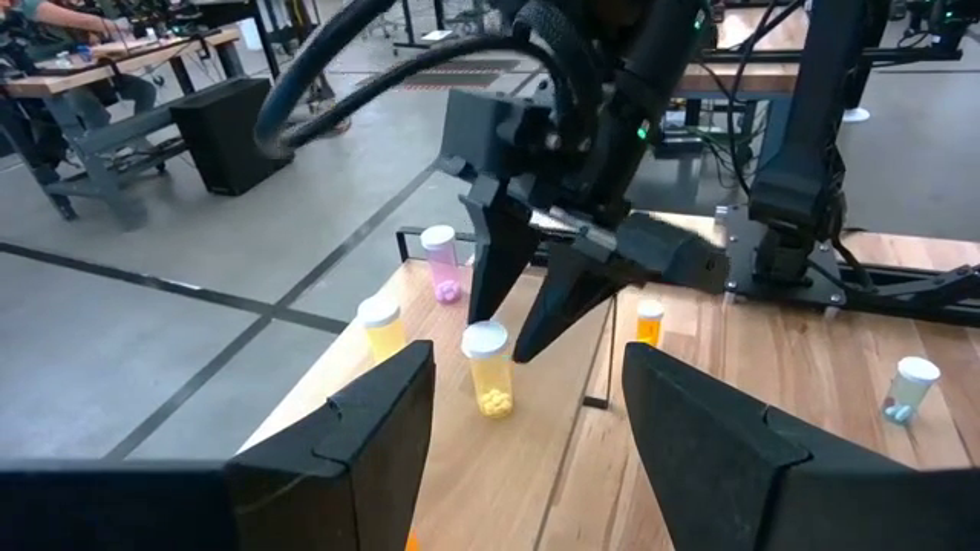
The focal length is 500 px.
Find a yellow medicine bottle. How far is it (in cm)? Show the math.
Location: (484, 335)
Endpoints: (471, 372), (512, 366)
Span in the image = sqrt((512 - 471)^2 + (372 - 366)^2) = 41 px
Actual span: about 2.4 cm
Distance = focal length * actual span / span in the image = 500 * 2.4 / 41 = 29.3 cm
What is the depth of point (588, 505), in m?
0.406
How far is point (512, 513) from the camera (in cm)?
26.1
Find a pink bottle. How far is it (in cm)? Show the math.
Location: (440, 234)
Endpoints: (436, 225), (447, 303)
Span in the image = sqrt((447 - 436)^2 + (303 - 225)^2) = 79 px
Actual span: about 6.6 cm
Distance = focal length * actual span / span in the image = 500 * 6.6 / 79 = 41.8 cm
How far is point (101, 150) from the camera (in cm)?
274.4
